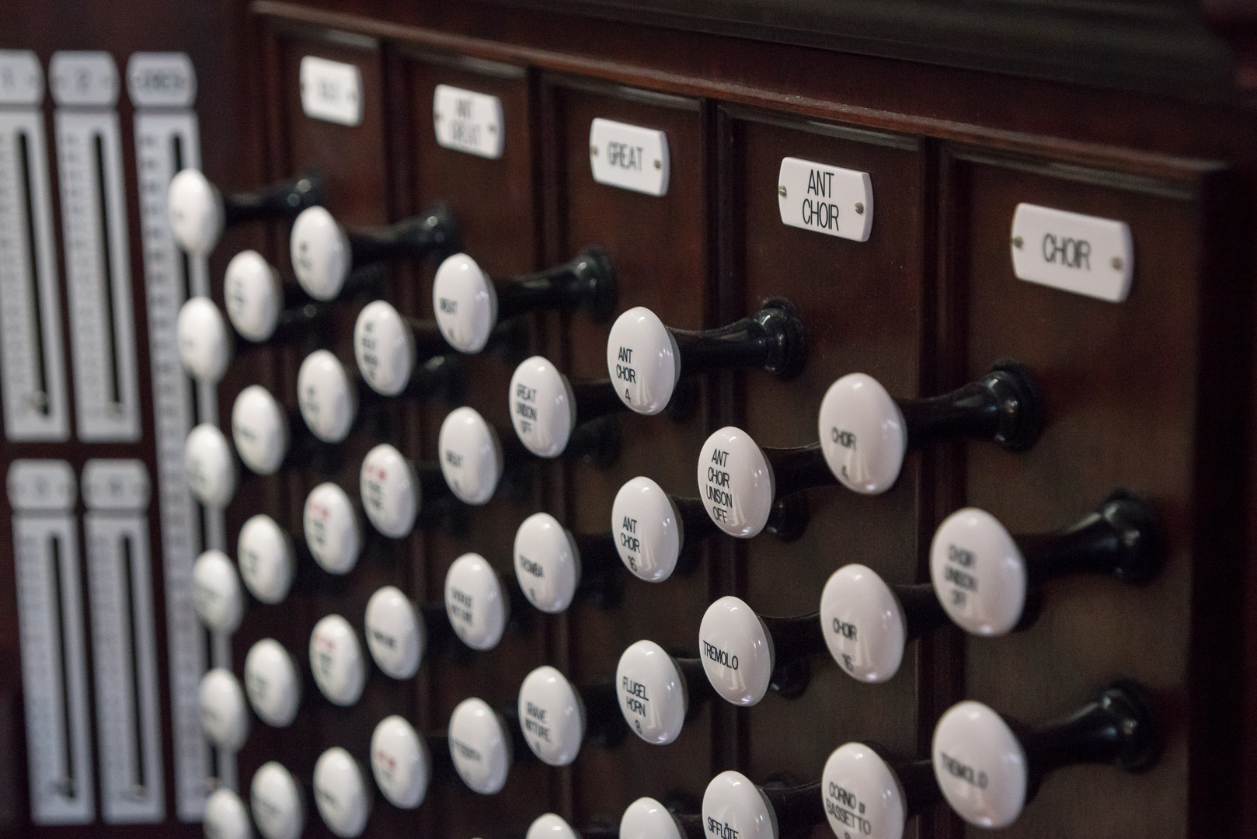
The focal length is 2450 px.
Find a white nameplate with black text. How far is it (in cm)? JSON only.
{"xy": [1072, 252], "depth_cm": 62.5}
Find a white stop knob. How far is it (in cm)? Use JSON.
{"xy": [464, 304], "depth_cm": 78.1}
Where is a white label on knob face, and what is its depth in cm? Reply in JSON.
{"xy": [978, 572], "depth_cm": 61.3}
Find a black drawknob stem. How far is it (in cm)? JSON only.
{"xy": [1100, 544], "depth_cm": 62.5}
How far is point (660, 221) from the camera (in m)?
0.764
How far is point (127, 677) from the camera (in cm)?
103.2
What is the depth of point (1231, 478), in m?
0.609
